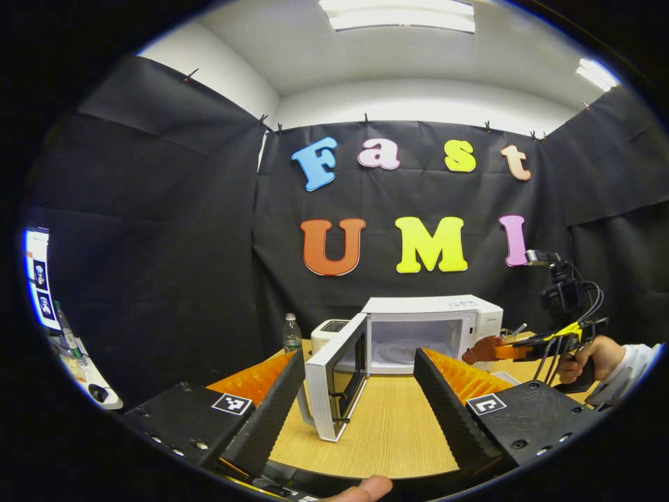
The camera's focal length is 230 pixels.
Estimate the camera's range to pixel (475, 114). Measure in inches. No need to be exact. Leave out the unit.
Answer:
38
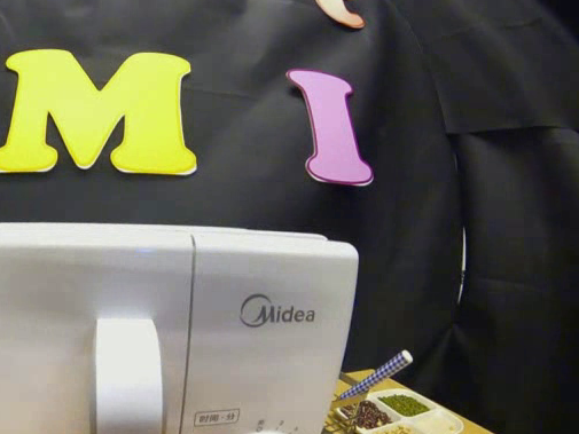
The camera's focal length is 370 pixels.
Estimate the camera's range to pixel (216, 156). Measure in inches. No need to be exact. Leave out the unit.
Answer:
24
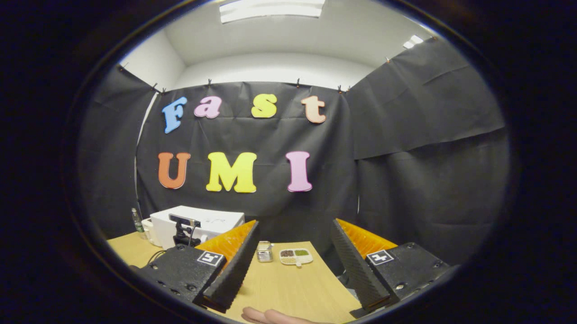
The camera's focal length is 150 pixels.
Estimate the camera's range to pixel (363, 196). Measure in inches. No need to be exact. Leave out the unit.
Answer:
33
